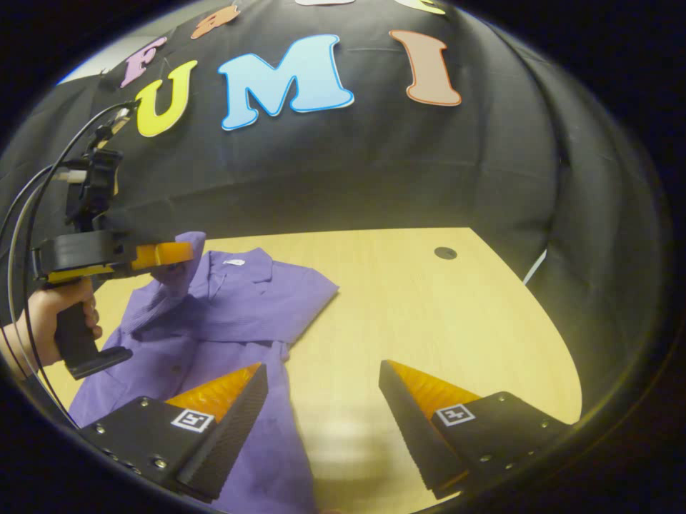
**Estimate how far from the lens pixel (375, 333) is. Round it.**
It's roughly 30cm from the lens.

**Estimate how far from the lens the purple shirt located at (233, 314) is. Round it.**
It's roughly 33cm from the lens.

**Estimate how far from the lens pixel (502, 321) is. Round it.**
It's roughly 28cm from the lens.

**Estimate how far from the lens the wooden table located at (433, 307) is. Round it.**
It's roughly 33cm from the lens.

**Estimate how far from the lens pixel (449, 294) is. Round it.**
It's roughly 35cm from the lens.

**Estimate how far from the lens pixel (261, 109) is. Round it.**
It's roughly 42cm from the lens.

